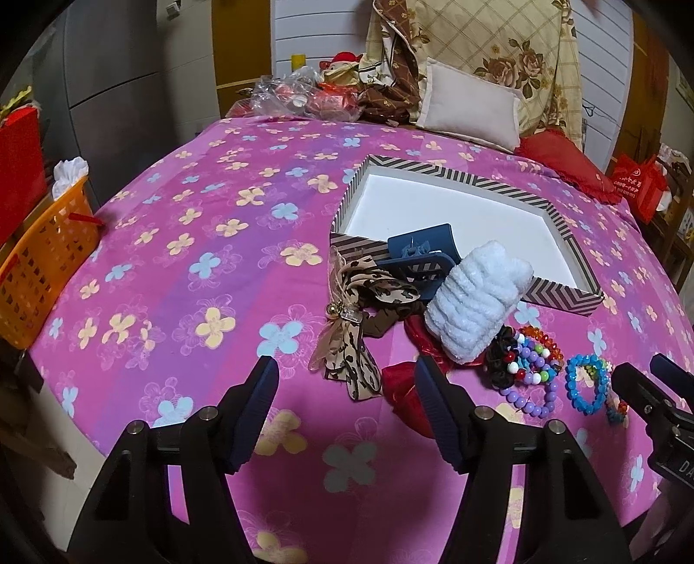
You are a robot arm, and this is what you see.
How much distance separates the camera from the surface at (556, 152)? Answer in cm. Digits only.
59.8
Not the pixel distance, the real one: how far is the surface at (556, 152) from the leopard bow at (351, 330)? Answer in cm. Digits only.
94.5
What's farther from the viewpoint: the surface at (378, 324) or the surface at (260, 477)?
surface at (378, 324)
Now determine: the surface at (431, 205) or the leopard bow at (351, 330), which is farther from the camera?
surface at (431, 205)
The surface at (483, 371) and the surface at (328, 172): how much farther off is the second one? Answer in cm. Digits only.
22.8
Guess how far the surface at (258, 116) is from the lens. Answer in cm. Digits only.
70.4
